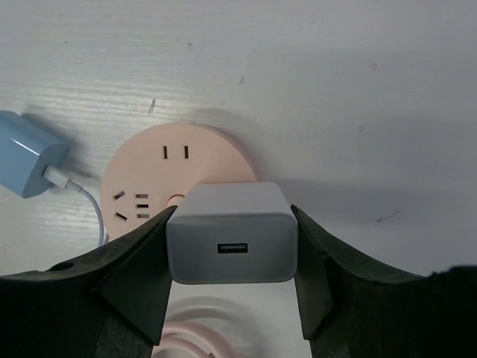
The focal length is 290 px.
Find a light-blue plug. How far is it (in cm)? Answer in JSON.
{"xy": [28, 148], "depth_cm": 17.8}
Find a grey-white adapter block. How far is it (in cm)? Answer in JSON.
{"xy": [232, 233], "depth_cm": 11.4}
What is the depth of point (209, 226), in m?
0.11
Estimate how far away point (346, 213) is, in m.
0.20
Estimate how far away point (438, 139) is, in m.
0.19
